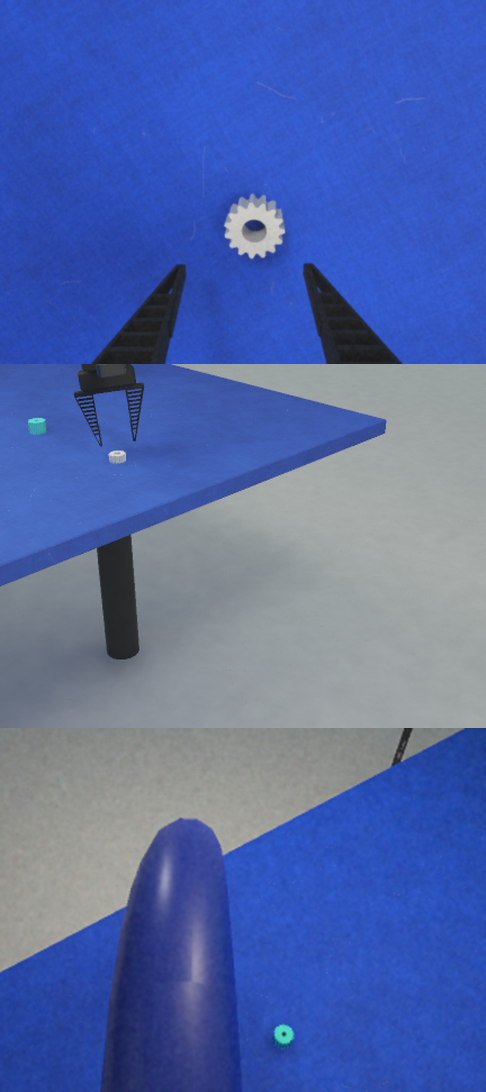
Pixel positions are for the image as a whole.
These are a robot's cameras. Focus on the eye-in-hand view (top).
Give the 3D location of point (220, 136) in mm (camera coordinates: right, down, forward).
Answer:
(-10, -21, 166)

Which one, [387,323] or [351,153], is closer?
[351,153]

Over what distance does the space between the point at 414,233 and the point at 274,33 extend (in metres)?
0.114

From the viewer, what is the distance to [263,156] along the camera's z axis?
167 mm

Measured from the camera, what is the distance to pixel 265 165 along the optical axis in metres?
0.168

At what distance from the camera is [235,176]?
0.560ft

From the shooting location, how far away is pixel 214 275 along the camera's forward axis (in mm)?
187

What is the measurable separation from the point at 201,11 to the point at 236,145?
0.059 metres

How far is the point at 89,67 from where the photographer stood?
16.1cm

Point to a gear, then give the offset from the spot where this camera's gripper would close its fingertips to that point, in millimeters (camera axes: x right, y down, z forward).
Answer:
[249, 236], offset (2, -12, 15)

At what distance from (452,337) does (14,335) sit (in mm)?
244

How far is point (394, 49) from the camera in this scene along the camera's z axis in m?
0.150

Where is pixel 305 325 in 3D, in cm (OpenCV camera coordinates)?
(3.4, 7.7, 19.1)

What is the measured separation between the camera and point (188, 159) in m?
0.170

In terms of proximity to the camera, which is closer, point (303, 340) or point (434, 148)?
point (434, 148)

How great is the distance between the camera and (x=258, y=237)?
6.71 inches

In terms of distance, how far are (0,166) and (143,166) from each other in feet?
0.241
